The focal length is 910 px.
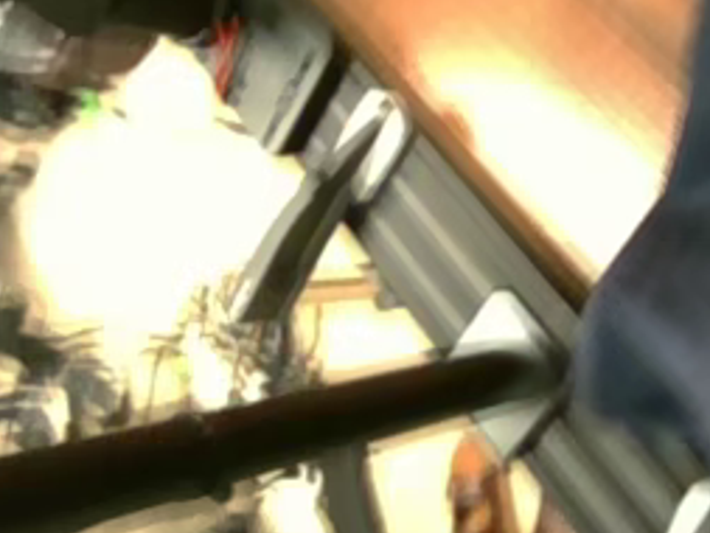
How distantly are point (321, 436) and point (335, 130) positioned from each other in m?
0.182

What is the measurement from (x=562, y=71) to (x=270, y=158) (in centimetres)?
14.5

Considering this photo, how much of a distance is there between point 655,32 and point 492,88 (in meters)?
0.076

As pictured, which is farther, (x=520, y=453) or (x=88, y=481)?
(x=520, y=453)

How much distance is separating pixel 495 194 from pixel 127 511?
0.192 m

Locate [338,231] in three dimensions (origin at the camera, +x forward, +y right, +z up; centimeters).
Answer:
(40.8, -0.6, 1.6)

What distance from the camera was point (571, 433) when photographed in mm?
323

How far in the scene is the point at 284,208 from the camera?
1.325 feet

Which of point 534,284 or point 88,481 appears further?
point 534,284

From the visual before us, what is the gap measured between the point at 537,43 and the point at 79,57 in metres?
0.185

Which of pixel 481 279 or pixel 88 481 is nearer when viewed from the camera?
pixel 88 481

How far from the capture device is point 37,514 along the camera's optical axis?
209 millimetres

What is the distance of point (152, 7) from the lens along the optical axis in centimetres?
40.0

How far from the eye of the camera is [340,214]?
1.309ft

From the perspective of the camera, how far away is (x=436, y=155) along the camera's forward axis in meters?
0.367

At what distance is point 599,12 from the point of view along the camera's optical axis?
322mm

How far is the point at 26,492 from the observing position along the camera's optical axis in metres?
0.208

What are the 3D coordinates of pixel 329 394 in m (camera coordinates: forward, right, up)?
(0.265, -0.006, -0.036)

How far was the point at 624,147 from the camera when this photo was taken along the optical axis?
0.317m

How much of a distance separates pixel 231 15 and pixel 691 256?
0.253m

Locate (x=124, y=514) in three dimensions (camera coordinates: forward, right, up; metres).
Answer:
(0.223, -0.051, -0.056)
